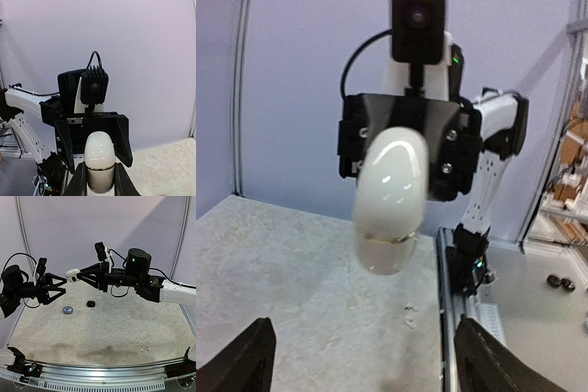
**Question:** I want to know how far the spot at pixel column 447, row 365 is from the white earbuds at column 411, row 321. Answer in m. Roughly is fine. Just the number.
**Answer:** 0.12

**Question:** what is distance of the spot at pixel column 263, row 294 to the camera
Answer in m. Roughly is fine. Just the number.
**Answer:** 0.51

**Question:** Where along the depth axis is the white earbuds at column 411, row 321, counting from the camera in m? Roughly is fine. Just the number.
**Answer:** 0.53

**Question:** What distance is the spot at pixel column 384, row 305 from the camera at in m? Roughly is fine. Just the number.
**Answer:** 0.56

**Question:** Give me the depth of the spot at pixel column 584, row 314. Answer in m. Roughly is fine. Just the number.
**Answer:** 0.60

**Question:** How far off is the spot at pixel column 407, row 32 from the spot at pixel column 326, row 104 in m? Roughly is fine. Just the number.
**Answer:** 0.68

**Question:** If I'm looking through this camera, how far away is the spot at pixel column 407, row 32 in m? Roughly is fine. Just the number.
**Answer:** 0.16

